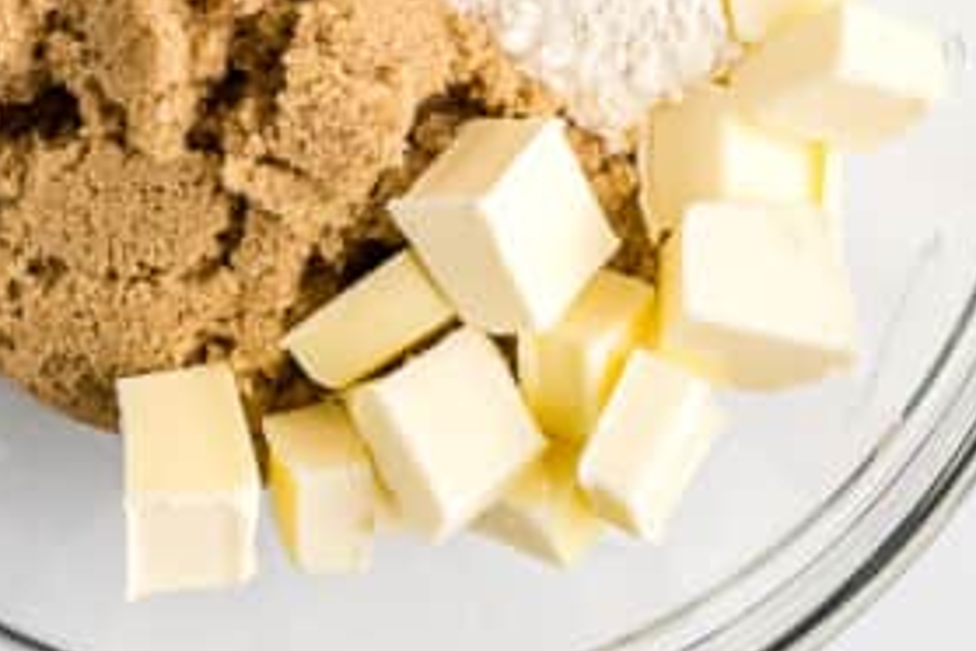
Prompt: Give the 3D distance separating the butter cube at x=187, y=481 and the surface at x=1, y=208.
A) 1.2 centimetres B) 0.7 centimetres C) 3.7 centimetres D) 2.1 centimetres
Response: C

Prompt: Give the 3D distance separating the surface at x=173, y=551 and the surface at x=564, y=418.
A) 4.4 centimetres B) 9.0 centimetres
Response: A

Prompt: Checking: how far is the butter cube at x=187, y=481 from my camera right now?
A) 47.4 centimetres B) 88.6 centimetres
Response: A

